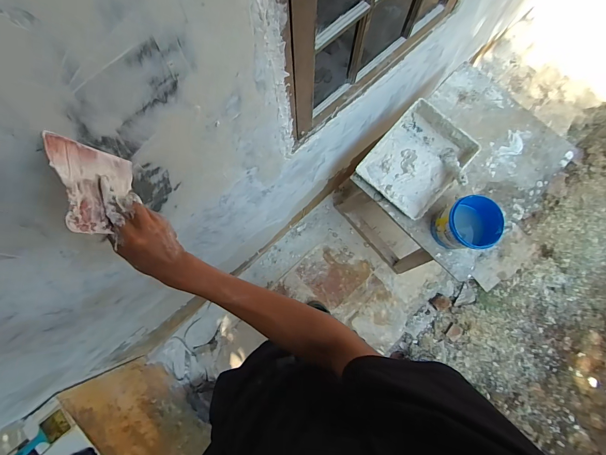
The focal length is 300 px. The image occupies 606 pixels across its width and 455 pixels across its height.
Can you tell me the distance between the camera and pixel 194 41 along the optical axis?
0.359 metres

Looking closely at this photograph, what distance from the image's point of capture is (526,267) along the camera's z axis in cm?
174.3

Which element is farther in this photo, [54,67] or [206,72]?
[206,72]

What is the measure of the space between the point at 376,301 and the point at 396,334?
0.191m

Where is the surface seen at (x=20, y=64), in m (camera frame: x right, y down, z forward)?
(-0.237, -0.137, 0.255)

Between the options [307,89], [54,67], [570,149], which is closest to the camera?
[54,67]

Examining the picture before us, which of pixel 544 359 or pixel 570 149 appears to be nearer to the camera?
pixel 570 149

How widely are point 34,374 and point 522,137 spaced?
1701mm

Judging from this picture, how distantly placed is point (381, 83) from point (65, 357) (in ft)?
3.851

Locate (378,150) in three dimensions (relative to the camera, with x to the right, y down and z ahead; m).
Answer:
(0.270, -0.274, 1.086)

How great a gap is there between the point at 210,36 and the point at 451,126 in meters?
0.954

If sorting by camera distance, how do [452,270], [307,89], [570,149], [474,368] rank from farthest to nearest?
[474,368] > [570,149] > [452,270] > [307,89]

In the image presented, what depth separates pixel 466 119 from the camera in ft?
3.823

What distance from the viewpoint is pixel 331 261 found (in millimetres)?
1573

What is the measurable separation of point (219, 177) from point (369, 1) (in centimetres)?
44.6

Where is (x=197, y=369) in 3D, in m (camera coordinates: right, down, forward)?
(-0.520, 0.700, 1.496)

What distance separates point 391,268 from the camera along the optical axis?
5.093ft

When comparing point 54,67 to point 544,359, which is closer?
point 54,67

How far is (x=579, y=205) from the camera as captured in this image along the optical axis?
185.2 centimetres

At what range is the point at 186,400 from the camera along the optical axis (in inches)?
55.01

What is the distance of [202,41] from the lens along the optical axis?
368mm

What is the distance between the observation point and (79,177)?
343mm

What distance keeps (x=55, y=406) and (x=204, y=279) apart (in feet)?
2.927
